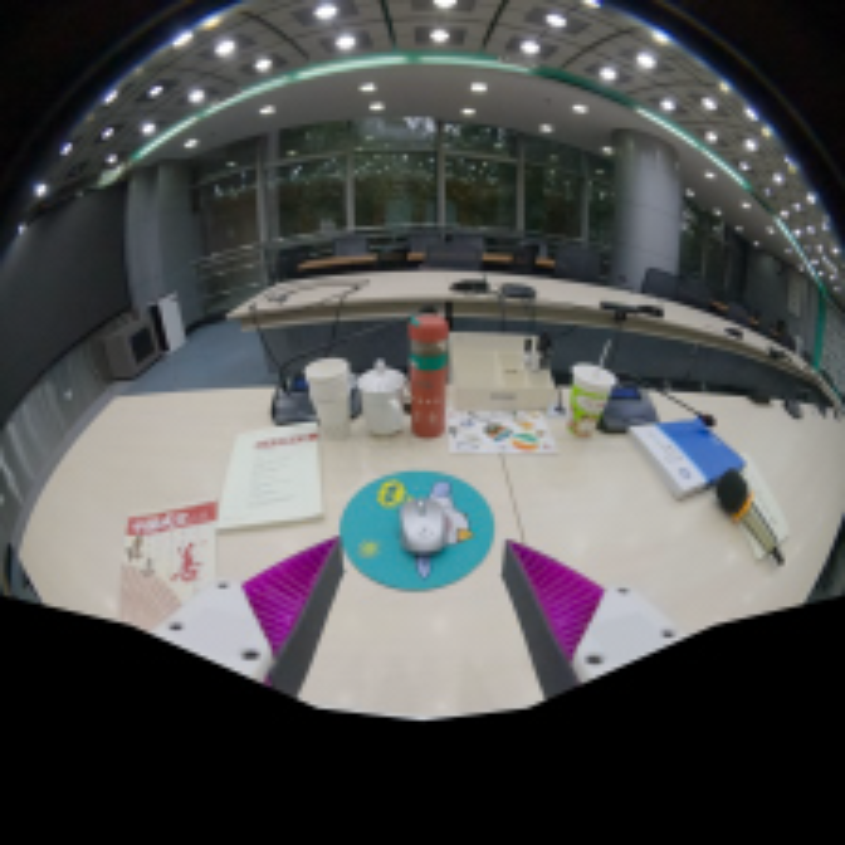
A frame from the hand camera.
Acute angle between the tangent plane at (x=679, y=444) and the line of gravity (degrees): 88
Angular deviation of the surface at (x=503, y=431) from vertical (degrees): 89
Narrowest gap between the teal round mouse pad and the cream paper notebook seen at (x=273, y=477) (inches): 1.4
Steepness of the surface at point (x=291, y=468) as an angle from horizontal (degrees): 1
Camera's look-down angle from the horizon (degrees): 35
